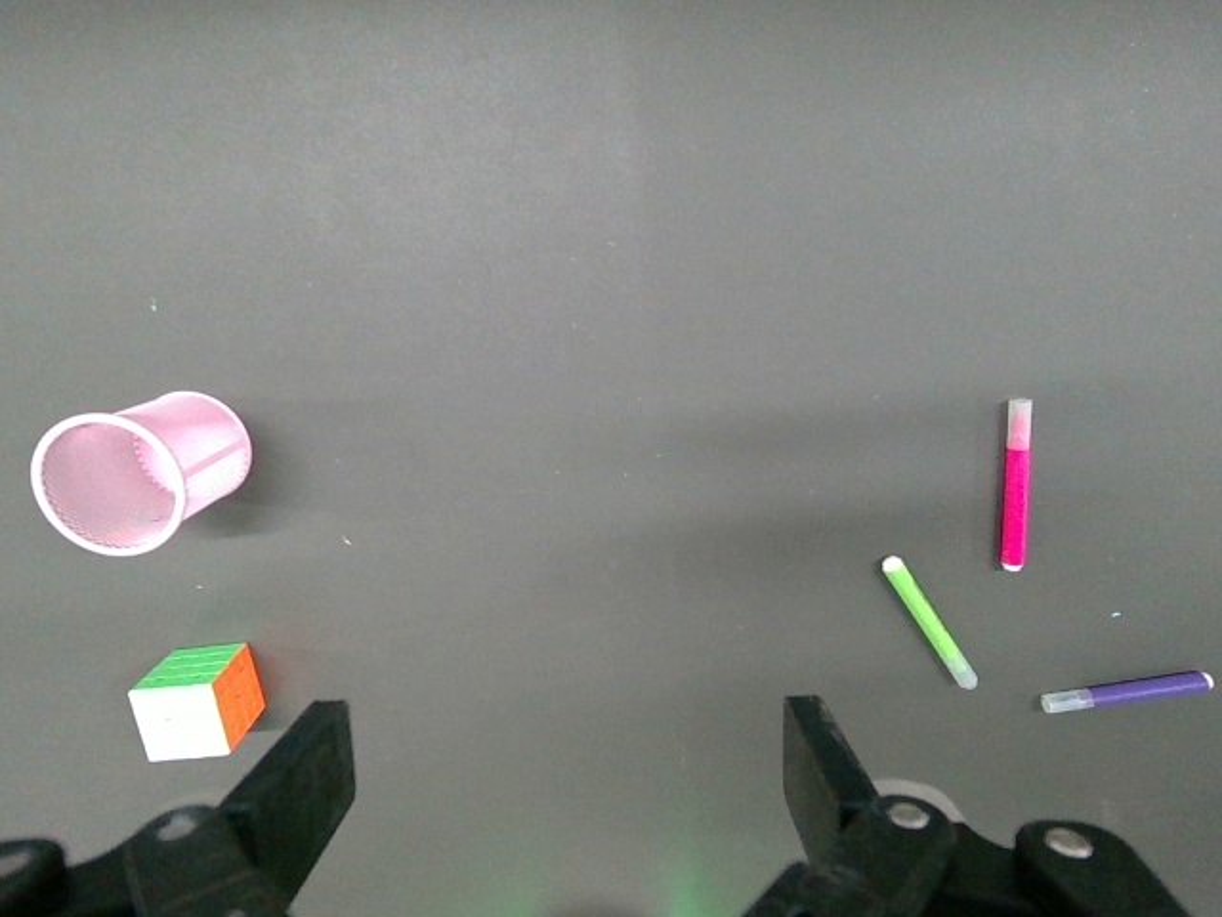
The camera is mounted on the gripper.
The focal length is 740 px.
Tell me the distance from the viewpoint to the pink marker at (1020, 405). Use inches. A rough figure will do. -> 21 in
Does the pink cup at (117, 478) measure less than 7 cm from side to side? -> no
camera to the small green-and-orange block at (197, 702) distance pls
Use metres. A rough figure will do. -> 0.52 m
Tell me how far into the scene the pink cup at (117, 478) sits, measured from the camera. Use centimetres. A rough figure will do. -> 48 cm
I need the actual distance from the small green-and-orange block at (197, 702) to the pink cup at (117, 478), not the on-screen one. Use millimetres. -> 167 mm
